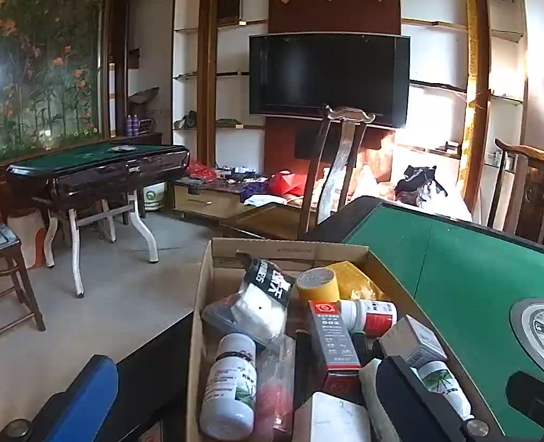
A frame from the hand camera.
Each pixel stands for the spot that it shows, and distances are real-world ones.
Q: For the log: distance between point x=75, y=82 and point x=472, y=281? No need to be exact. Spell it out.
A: three hundred twenty-two centimetres
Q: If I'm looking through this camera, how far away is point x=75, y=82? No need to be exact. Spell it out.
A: two hundred forty-four centimetres
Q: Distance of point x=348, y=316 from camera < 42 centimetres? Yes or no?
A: yes
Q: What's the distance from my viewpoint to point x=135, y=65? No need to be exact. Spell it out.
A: three hundred three centimetres
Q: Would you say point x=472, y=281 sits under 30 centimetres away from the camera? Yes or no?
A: no
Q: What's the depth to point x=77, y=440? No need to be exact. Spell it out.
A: six centimetres
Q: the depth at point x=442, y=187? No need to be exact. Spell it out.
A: one hundred seventy-five centimetres
